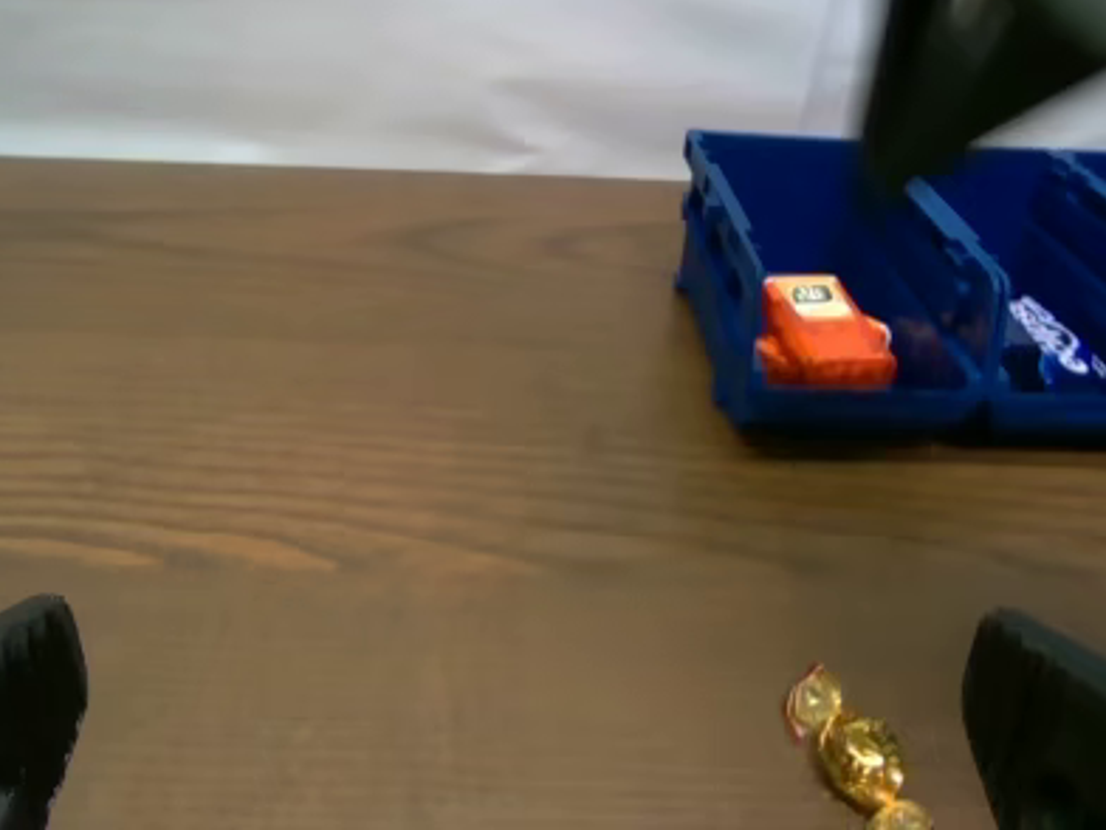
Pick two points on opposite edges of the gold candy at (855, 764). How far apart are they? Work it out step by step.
Actual size ≈ 2.3 cm
Endpoints: (828, 778), (899, 742)
Size in the image = √((899 - 828)² + (778 - 742)²) = 80 px
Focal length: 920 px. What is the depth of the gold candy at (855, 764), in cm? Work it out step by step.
Distance = focal length · actual size / size in the image = 920 · 2.3 / 80 = 26.4 cm
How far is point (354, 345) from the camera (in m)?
0.439
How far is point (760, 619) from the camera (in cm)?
31.0
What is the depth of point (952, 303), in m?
0.372
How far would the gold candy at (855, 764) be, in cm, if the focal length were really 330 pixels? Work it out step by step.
Distance = focal length · actual size / size in the image = 330 · 2.3 / 80 = 9.5 cm
